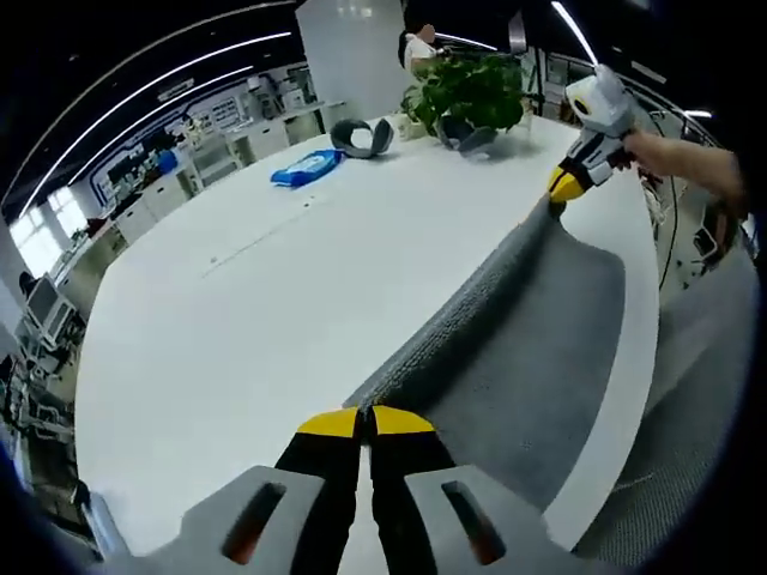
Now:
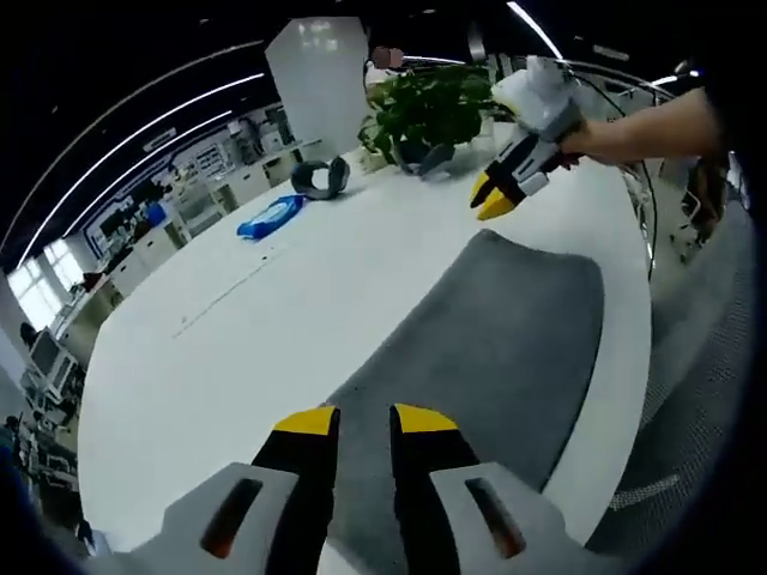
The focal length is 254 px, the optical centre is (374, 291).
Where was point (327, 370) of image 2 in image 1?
[389, 318]
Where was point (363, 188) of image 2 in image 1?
[402, 154]
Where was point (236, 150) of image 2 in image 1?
[256, 104]
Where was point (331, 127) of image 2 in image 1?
[358, 91]
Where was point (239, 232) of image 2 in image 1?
[273, 179]
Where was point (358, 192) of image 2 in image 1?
[398, 157]
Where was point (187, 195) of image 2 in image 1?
[203, 145]
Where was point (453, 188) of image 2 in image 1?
[493, 170]
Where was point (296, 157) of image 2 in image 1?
[317, 117]
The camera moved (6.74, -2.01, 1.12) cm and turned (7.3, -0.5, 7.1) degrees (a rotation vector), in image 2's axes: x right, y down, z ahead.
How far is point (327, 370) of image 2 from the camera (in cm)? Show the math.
Match in image 1: (389, 318)
Lens distortion: small
Corrected for the turn = (389, 318) rotated by (-7.3, 0.5, -7.1) degrees = (397, 349)
Disparity in x = 397 - 327 = 70 px
Pixels from centre = 397 - 374 = 23 px
Depth = (focal length × move right - pixels from centre × move ahead) / disparity = (254 × 6.74 - 23 × 1.12) / 70 = (1711.96 - 25.76) / 70 = 1686.2 / 70 = 24.1 cm
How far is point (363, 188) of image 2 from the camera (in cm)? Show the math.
Match in image 1: (402, 154)
Lens distortion: too large to triangulate
Depth by eye ≈ 61.3 cm
